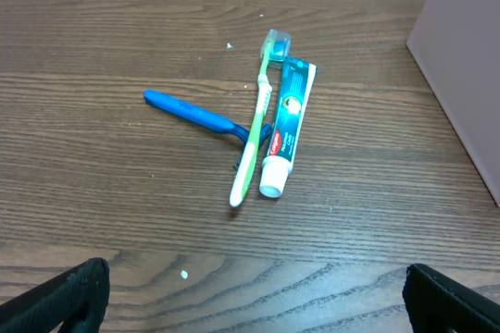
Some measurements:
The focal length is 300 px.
Moving forward 0.07 m along where it's aimed, does the hand stay short of the blue handle at (158, 100)? Yes or no?
yes

Break down the path from the hand to the green toothbrush at (278, 41) into its three gripper-frame parts. Roughly is fine.
right: 0.02 m, then up: 0.05 m, then forward: 0.24 m

Camera view: the blue handle at (158, 100) left or right of the gripper?
left

The toothpaste tube at (298, 75) is on the left or the right of the end effector?
right

In the gripper's own frame, what's the up/down move from the current aim to the toothpaste tube at (298, 75)? Roughly is fine.
up: 0.03 m

Along the approach direction, how far must the gripper still advance to reach the toothpaste tube at (298, 75)? Roughly is fine.
0.20 m

